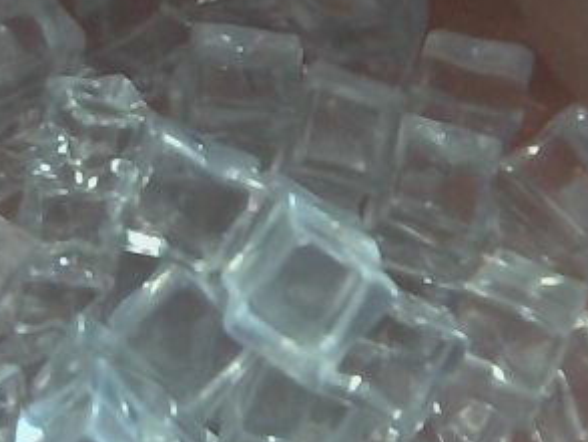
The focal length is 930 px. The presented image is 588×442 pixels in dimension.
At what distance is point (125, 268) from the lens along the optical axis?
0.592 ft

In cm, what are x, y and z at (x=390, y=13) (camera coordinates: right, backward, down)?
(1.8, -17.3, -3.9)

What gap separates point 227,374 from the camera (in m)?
0.183

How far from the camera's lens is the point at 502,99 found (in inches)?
7.41

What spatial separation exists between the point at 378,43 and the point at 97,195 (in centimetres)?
6.1

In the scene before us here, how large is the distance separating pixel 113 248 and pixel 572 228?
0.299 ft

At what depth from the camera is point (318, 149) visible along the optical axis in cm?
18.2

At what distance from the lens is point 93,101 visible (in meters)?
0.180

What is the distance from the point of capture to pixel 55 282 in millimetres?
184

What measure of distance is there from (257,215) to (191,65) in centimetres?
3.3

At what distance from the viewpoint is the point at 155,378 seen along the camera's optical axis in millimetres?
181

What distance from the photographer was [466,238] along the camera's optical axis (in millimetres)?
187

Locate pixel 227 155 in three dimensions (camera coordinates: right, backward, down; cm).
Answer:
(-1.3, -17.9, -1.3)

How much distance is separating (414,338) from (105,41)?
0.279 ft

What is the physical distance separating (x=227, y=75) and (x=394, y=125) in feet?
0.112

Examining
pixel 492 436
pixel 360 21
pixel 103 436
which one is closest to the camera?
pixel 103 436

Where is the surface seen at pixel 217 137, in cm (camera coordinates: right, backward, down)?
(-1.5, -18.1, -1.6)

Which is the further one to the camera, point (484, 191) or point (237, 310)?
point (484, 191)

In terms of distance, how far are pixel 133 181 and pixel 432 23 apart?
0.229ft

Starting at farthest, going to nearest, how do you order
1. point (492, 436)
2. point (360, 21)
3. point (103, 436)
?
point (492, 436) → point (360, 21) → point (103, 436)

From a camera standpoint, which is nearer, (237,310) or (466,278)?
(237,310)

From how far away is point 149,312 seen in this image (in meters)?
0.180
